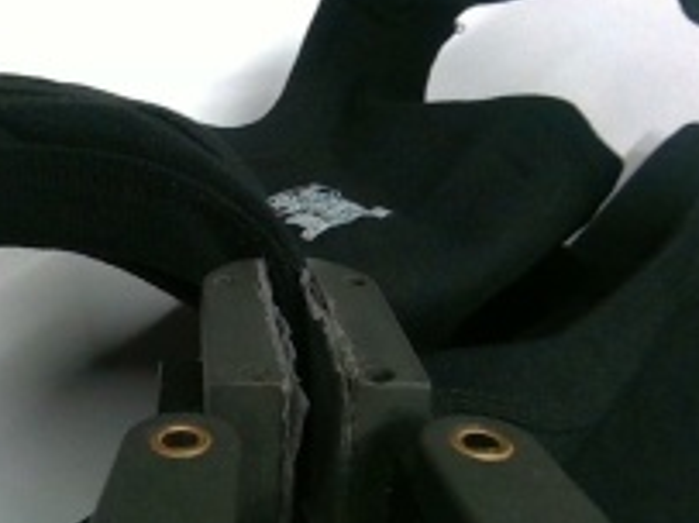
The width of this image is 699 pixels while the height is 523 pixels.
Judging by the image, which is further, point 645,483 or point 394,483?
point 645,483

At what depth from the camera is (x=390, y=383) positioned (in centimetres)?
8.0

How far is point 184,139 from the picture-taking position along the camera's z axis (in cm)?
10.7

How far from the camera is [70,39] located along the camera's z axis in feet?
0.850

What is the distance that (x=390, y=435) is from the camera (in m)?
0.081

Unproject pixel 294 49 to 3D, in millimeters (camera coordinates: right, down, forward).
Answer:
(-23, -84, 298)

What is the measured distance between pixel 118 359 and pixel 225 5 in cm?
16.5

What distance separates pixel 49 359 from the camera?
0.192 m

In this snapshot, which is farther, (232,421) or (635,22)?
(635,22)

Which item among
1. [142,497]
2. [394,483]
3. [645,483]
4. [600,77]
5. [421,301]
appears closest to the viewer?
[142,497]

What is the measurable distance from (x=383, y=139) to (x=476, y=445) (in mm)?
151

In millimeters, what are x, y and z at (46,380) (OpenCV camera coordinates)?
(-81, 32, 189)

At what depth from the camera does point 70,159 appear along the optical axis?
103 millimetres

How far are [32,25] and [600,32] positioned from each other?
265 mm

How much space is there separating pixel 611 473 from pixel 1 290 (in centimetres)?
18.6

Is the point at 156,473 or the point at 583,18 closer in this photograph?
the point at 156,473

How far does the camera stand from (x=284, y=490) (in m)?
0.080

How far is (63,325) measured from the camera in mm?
199

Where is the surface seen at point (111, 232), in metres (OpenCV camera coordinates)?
(-0.037, -0.005, 0.112)

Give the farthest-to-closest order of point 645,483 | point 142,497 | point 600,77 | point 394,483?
point 600,77 → point 645,483 → point 394,483 → point 142,497

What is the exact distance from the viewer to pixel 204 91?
0.878 feet
